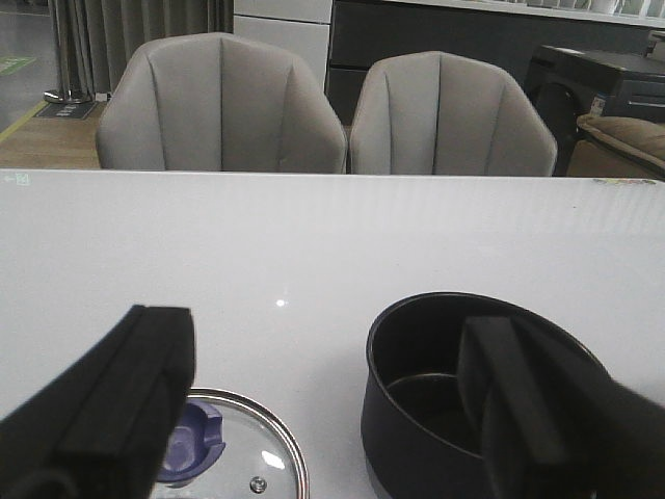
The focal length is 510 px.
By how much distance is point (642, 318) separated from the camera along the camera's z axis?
22.90 inches

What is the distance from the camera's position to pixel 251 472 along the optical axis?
358 mm

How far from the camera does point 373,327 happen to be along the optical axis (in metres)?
0.375

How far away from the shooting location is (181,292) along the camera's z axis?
21.26 inches

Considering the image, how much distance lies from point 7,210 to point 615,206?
922 millimetres

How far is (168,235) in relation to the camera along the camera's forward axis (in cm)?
64.4

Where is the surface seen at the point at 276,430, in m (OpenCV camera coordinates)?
(-0.042, 0.153, 0.384)

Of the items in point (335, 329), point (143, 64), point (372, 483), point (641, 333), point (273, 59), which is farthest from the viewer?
point (273, 59)

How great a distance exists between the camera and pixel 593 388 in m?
0.078

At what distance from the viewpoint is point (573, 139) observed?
1.884 meters

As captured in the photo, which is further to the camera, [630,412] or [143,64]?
[143,64]

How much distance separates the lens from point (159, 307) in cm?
10.3

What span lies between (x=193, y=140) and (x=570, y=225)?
0.743 meters

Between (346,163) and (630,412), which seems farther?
(346,163)

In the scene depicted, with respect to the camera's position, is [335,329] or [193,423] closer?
[193,423]

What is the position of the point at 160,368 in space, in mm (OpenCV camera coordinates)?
(-29, 24, 86)

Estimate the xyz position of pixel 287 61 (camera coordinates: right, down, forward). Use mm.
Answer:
(-99, -353, 1097)

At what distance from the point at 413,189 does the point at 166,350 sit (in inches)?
31.07

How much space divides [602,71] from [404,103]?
1130mm

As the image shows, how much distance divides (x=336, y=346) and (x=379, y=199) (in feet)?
1.211

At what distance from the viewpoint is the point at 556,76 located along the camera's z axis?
6.963 ft

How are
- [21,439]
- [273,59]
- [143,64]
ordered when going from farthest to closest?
[273,59]
[143,64]
[21,439]

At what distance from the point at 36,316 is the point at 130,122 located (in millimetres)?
569
